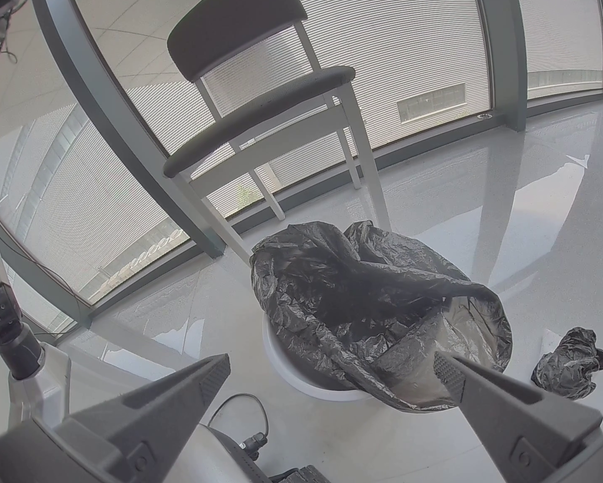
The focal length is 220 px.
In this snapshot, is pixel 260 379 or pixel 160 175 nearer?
pixel 260 379

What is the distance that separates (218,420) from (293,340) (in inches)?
16.85

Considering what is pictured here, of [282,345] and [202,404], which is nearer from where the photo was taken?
[202,404]

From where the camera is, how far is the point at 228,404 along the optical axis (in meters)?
0.455

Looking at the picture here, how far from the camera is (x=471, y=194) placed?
21.49 inches

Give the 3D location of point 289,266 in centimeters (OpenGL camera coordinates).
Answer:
(-1.8, -3.7, -31.8)

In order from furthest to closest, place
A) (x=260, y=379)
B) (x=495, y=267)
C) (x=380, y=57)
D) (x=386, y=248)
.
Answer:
(x=380, y=57)
(x=260, y=379)
(x=495, y=267)
(x=386, y=248)

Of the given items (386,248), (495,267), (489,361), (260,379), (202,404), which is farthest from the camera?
(260,379)

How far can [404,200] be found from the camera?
665 mm

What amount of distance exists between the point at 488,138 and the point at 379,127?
19.75 inches

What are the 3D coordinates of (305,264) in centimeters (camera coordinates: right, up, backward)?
(0.5, -3.3, -31.4)

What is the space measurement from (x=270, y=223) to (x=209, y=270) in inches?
13.03

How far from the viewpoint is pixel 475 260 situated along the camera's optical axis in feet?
1.365

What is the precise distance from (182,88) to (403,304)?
0.907 m

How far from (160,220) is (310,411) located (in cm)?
99.6

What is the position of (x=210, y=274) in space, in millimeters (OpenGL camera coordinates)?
(-384, -133, -877)

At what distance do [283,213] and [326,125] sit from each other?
0.573 m

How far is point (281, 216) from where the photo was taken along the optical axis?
2.921 feet

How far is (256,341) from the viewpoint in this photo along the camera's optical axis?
55.4 cm

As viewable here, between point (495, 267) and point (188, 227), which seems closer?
point (495, 267)

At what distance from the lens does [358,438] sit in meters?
0.299

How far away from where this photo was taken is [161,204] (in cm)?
73.6

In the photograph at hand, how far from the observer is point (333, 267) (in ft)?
0.992
